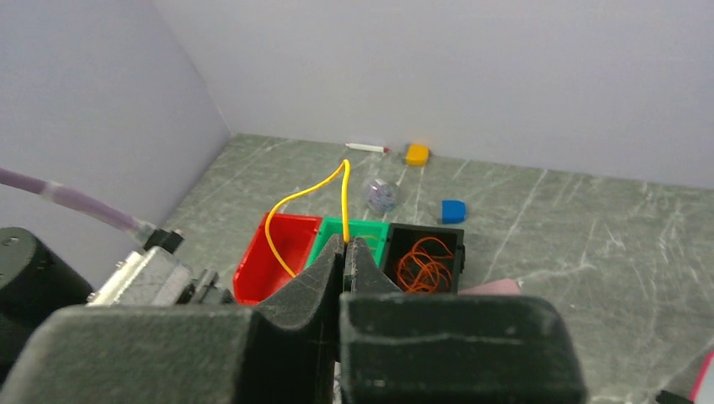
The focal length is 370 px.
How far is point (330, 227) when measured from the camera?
2.119 feet

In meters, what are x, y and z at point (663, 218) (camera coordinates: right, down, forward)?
(0.493, 0.030, 0.594)

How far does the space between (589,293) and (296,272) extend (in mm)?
486

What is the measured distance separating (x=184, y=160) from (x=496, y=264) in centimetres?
75.1

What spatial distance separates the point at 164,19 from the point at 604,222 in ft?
3.166

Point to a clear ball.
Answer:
(380, 196)

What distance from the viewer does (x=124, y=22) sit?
28.33 inches

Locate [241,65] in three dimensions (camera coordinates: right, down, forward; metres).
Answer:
(-0.274, -0.301, 0.813)

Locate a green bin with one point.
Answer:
(371, 230)

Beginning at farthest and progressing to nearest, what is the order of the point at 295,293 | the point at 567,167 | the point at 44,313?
the point at 567,167 → the point at 44,313 → the point at 295,293

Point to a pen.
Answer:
(366, 147)

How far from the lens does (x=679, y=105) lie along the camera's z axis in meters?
0.531

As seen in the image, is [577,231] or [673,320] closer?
[673,320]

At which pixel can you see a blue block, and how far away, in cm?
(453, 211), 66.6 cm

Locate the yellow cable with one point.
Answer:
(345, 202)

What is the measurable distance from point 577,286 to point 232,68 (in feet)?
2.663

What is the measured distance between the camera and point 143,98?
0.778 meters

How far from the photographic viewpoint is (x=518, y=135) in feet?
2.218

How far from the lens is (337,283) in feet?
0.334

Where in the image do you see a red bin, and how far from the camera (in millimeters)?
[260, 272], 667 millimeters

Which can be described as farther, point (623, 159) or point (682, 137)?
point (623, 159)

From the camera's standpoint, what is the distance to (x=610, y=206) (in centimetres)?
62.8

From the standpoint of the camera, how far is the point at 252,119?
37.37 inches
